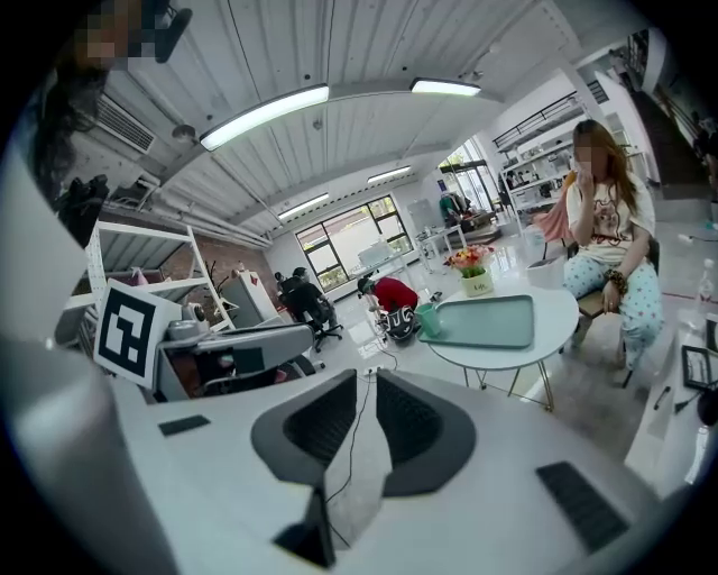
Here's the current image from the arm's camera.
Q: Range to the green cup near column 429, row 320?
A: About 0.48m.
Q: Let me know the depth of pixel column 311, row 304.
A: Around 2.39m.
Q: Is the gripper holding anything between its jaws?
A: No, nothing is held
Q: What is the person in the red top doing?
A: Crouching or bending low near the floor
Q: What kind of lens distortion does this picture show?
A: Strong fisheye curvature with dark corners
